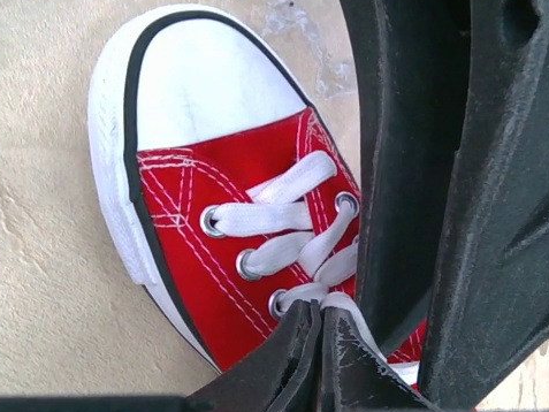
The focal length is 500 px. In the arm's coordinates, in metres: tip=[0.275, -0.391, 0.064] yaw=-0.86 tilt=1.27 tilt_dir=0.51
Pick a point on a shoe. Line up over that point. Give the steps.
Shoe: at (228, 189)
Spot straight below the gripper: (323, 311)
Gap right in the image ≈ -0.031 m
Gap up in the image ≈ 0.033 m
Image right, in the arm's axes = (cos(yaw), sin(yaw)) = (cos(-0.86), sin(-0.86)) = (0.652, -0.758)
Image up, in the arm's axes = (-sin(yaw), cos(yaw)) = (0.758, 0.652)
Move = gap right · image right + gap up · image up = -0.031 · (0.652, -0.758) + 0.033 · (0.758, 0.652) = (0.005, 0.045) m
New position = tip + move = (0.275, -0.391) + (0.005, 0.045) = (0.280, -0.346) m
Distance to move = √(0.005² + 0.045²) = 0.045 m
Lined up already (within 0.02 m)? 0.045 ≥ 0.02, so no
